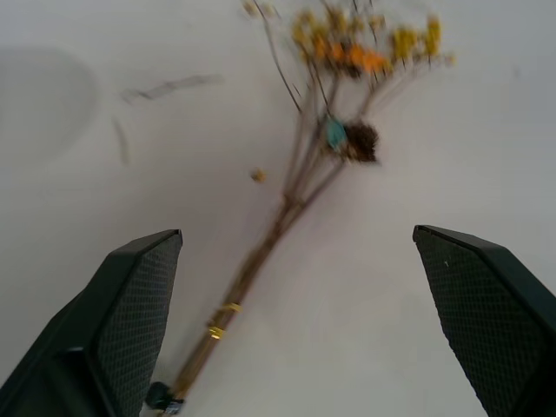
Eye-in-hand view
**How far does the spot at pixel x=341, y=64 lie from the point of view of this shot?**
About 208 millimeters from the camera.

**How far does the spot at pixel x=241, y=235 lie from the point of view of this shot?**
About 165 millimeters from the camera.

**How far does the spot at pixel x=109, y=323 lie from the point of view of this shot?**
About 60 millimeters from the camera.

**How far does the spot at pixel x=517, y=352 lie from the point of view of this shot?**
About 62 millimeters from the camera.

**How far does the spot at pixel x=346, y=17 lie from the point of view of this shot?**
About 228 millimeters from the camera.

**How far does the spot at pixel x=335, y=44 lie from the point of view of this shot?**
About 210 millimeters from the camera.

